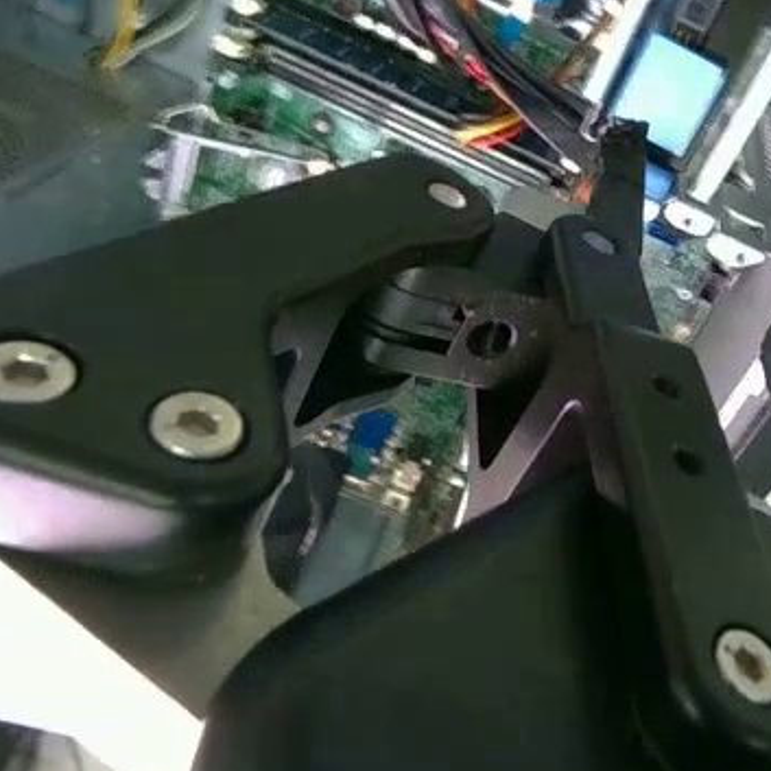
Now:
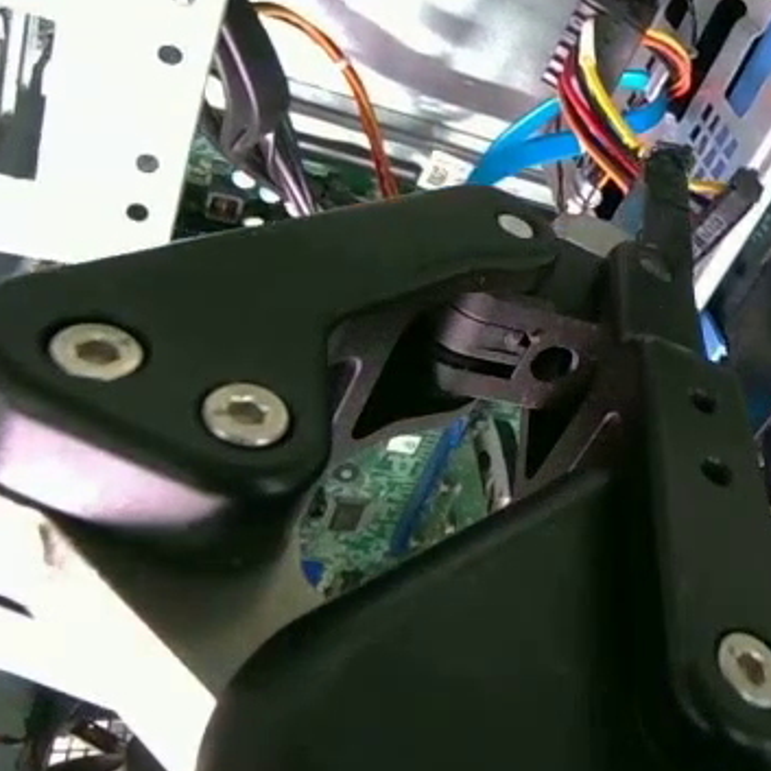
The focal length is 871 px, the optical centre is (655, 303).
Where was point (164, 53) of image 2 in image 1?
out of view
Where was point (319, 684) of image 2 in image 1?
on the gripper
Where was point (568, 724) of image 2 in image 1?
on the gripper
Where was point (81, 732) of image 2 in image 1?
hidden
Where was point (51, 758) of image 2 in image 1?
hidden
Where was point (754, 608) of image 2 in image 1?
on the gripper
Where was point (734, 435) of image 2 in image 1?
on the gripper
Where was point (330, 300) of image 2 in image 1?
on the gripper
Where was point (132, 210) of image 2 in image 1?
out of view
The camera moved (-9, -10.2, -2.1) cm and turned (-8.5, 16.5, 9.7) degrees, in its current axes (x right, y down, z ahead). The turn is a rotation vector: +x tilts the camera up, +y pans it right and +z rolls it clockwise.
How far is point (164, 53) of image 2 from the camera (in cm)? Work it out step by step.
Same point in image 1: out of view, so can't triangulate
Depth by eye ~ 13.3 cm
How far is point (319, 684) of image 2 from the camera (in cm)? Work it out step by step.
Same point in image 1: it moves with the camera, so can't triangulate
Depth by eye ~ 5.5 cm
